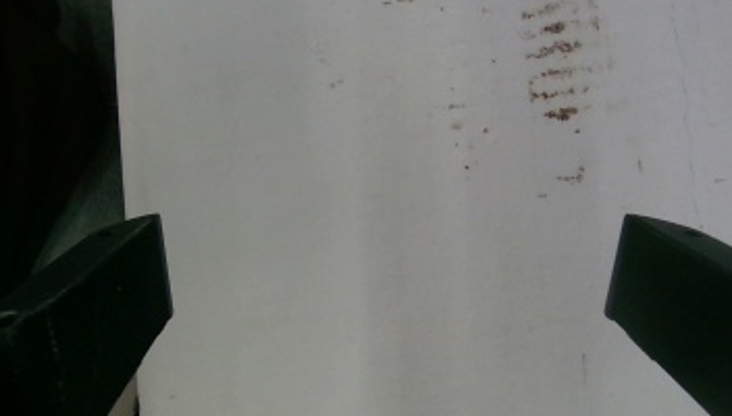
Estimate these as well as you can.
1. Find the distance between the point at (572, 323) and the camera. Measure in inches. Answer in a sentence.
The point at (572, 323) lies at roughly 9.3in from the camera.
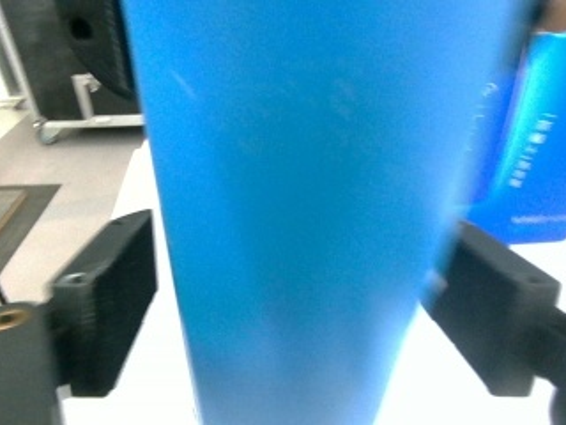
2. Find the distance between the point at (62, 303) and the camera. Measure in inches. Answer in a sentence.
The point at (62, 303) lies at roughly 2.6in from the camera.
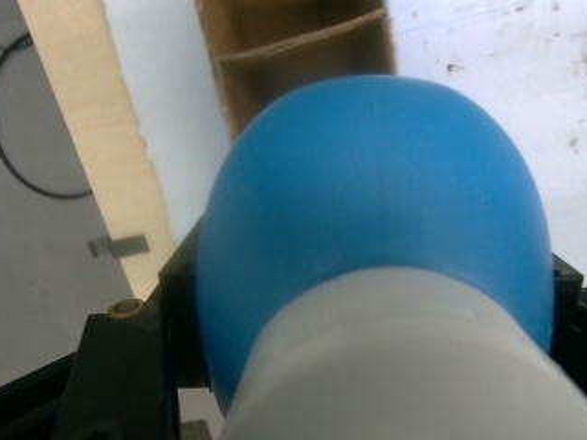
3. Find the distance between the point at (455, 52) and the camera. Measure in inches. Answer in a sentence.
The point at (455, 52) lies at roughly 14.1in from the camera.
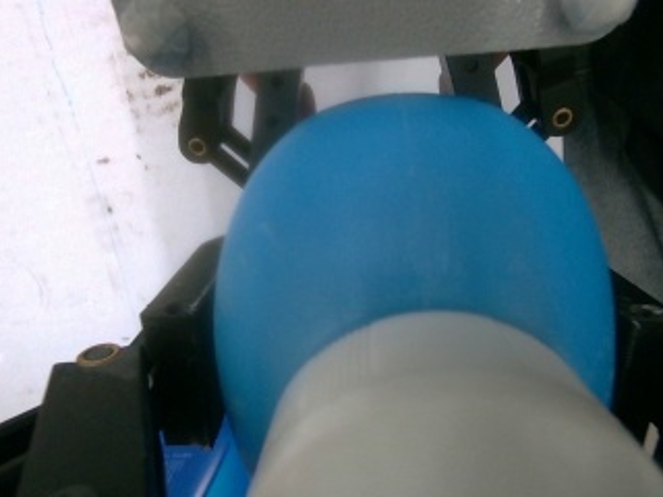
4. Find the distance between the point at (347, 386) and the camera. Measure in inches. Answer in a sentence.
The point at (347, 386) lies at roughly 2.4in from the camera.
